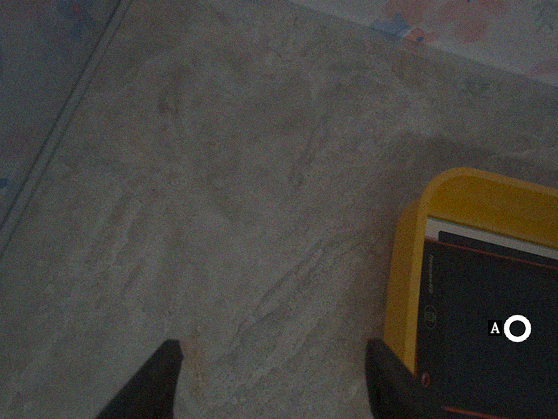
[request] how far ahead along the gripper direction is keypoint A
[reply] 130mm
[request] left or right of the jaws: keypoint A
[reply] Right
